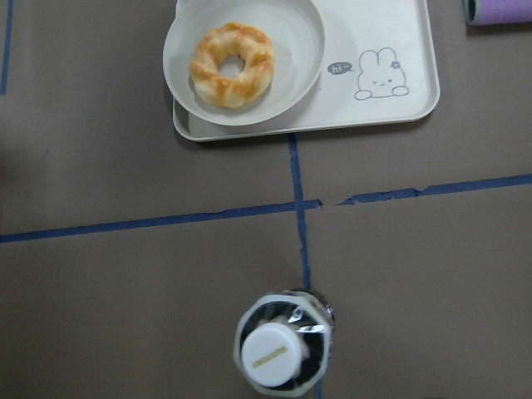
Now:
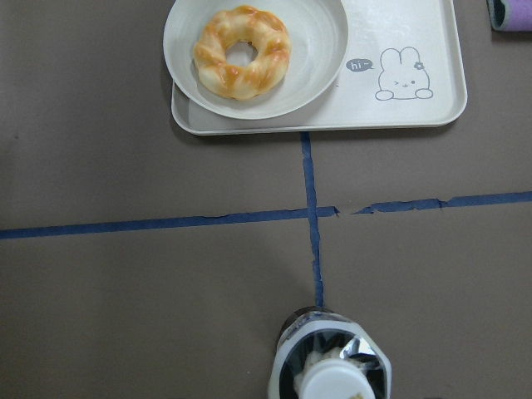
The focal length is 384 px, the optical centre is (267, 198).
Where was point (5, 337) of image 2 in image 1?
[46, 320]
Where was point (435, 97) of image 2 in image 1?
[410, 94]
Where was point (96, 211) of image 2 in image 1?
[115, 212]
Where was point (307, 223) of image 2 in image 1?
[294, 215]
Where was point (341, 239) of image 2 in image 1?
[325, 228]
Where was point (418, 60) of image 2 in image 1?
[394, 59]
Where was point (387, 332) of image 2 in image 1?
[367, 309]
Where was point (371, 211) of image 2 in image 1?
[352, 202]
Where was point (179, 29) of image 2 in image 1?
[177, 48]
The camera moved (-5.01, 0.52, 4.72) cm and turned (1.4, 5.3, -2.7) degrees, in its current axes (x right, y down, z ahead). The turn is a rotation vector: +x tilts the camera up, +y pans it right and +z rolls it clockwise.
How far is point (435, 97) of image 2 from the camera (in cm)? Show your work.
Match in image 1: (410, 94)
Lens distortion: small
With the camera's turn undone = (410, 94) rotated by (-1.4, -5.3, 2.7) degrees = (374, 113)
Shift in x = 374 − 435 = -61 px
Pixels from centre = 374 − 267 = 107 px
Depth = (focal length × move right − pixels from centre × move ahead) / shift = (384 × (-5.01) − 107 × 4.72) / (-61) = (-1923.84 − 505.04) / (-61) = -2428.88 / (-61) = 39.8 cm
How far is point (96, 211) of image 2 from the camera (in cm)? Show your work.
Match in image 1: (115, 212)
Lens distortion: small
With the camera's turn undone = (115, 212) rotated by (-1.4, -5.3, 2.7) degrees = (71, 214)
Shift in x = 71 − 96 = -25 px
Pixels from centre = 71 − 267 = -196 px
Depth = (focal length × move right − pixels from centre × move ahead) / shift = (384 × (-5.01) − (-196) × 4.72) / (-25) = (-1923.84 − (-925.12)) / (-25) = -998.72 / (-25) = 39.9 cm
